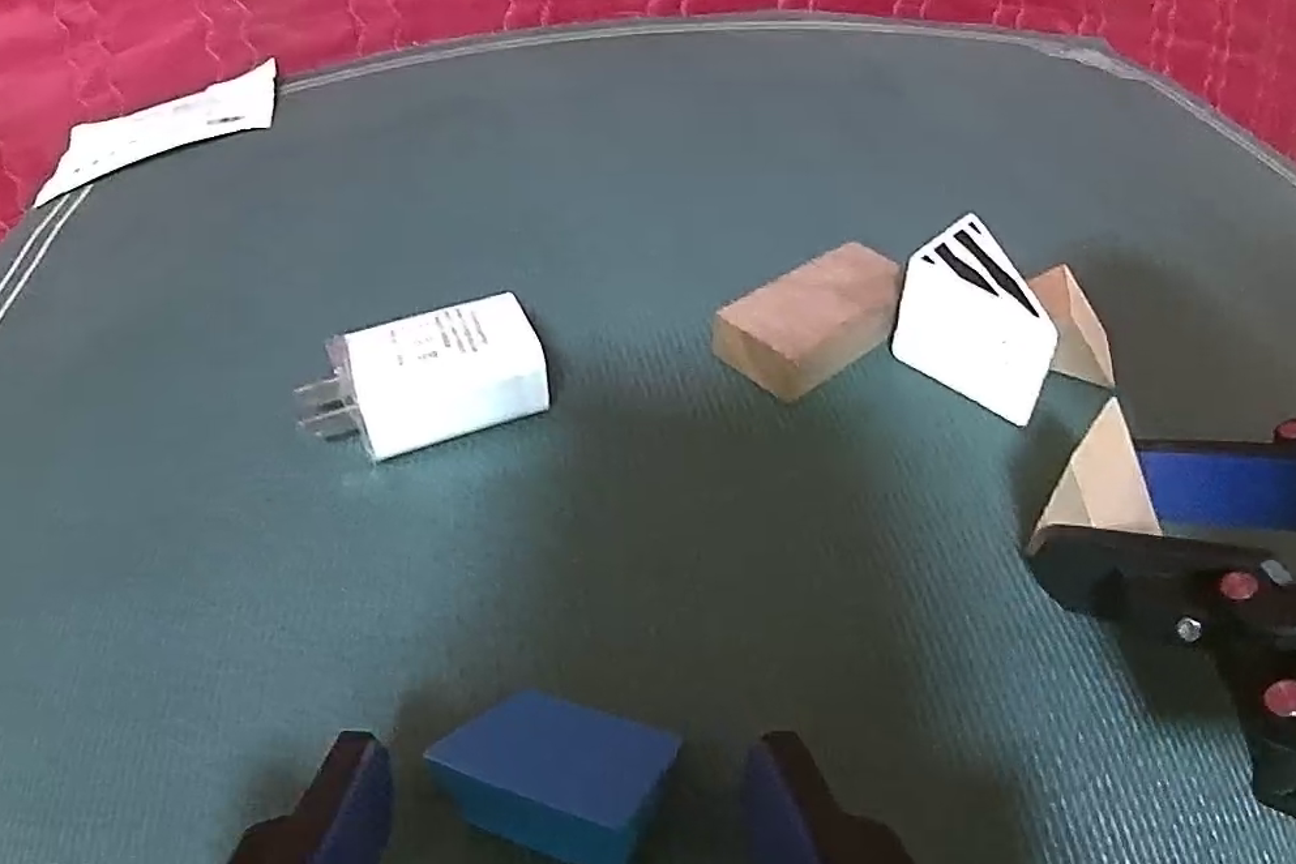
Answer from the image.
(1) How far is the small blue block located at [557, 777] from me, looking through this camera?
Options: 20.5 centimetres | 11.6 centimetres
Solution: 11.6 centimetres
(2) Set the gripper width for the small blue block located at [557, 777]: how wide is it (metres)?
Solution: 0.024 metres.
